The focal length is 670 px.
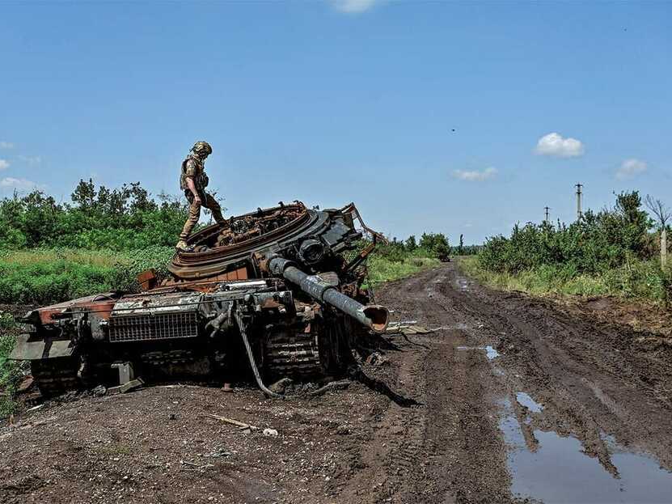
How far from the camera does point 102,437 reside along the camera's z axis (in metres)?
5.39

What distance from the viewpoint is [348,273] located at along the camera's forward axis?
972cm

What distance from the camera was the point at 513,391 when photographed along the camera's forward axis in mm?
7585

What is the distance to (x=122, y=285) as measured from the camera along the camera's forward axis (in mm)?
17539

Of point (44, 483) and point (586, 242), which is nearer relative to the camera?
point (44, 483)

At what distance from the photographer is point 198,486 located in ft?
14.6

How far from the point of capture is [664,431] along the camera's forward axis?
5723 millimetres

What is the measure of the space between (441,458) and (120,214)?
29.0 metres

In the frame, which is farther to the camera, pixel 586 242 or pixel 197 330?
pixel 586 242

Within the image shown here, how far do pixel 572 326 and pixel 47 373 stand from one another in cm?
943

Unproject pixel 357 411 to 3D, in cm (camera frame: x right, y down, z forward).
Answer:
(21, 155, 654)

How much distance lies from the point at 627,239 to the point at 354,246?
1368 cm

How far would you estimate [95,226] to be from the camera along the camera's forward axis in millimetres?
30045

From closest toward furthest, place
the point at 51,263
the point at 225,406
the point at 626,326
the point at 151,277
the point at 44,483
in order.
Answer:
the point at 44,483 → the point at 225,406 → the point at 151,277 → the point at 626,326 → the point at 51,263

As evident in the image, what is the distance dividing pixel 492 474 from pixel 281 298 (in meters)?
2.82

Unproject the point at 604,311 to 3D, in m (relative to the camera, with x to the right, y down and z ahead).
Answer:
(5.80, 1.29, 14.48)

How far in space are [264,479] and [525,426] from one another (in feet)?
8.62

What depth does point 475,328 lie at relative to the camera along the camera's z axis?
42.7 feet

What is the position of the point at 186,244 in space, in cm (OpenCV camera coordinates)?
(-209, -10, 938)

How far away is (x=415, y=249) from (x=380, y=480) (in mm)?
63939

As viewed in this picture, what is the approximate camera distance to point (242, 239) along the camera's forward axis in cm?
887

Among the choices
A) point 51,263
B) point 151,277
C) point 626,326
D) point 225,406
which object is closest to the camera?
point 225,406
